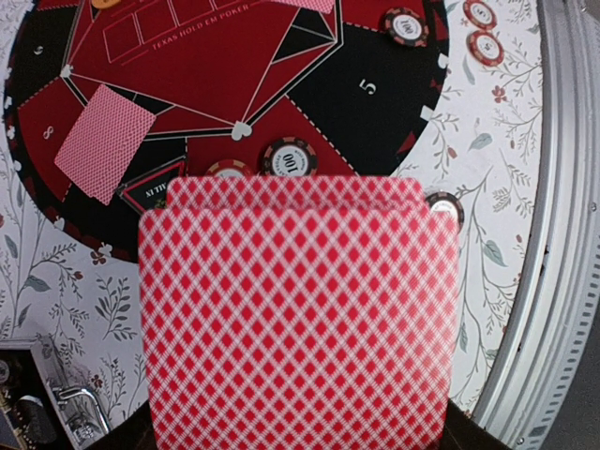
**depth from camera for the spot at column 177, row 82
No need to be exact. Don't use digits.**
twenty-four centimetres

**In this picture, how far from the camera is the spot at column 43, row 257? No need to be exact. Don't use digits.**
twenty-four centimetres

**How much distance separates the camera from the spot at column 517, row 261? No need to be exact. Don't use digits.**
twenty-five centimetres

